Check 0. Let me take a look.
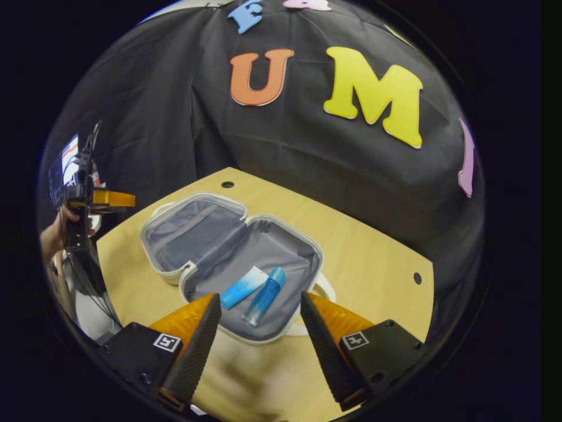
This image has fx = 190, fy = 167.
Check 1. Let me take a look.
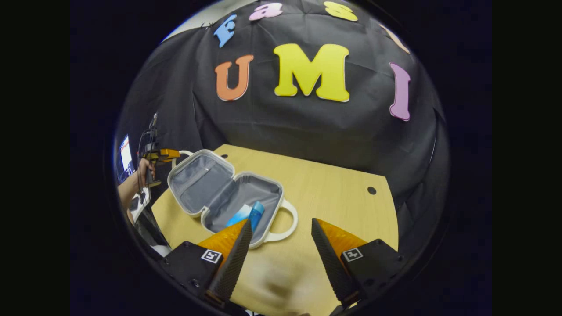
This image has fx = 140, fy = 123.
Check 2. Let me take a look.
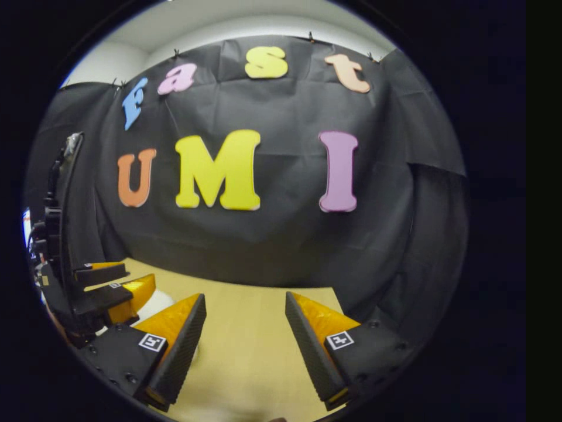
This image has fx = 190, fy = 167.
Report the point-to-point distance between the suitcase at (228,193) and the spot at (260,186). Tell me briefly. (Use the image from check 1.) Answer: That's roughly 13.6 centimetres.
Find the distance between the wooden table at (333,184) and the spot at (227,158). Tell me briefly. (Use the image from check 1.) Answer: It's about 61.4 centimetres.
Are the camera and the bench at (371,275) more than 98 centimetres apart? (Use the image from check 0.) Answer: no
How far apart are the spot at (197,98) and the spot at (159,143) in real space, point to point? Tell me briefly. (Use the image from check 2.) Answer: I'd say 32.0 centimetres.
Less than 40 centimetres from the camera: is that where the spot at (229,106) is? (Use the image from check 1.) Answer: no
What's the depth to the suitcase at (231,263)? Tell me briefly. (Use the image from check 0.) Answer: Somewhere near 40.8 centimetres.
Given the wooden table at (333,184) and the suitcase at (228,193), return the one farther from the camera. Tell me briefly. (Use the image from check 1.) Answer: The wooden table is deeper.
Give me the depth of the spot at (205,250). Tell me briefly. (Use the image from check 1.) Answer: Looks like 6.6 centimetres.
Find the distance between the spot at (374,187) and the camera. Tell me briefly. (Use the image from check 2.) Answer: 68.5 centimetres.
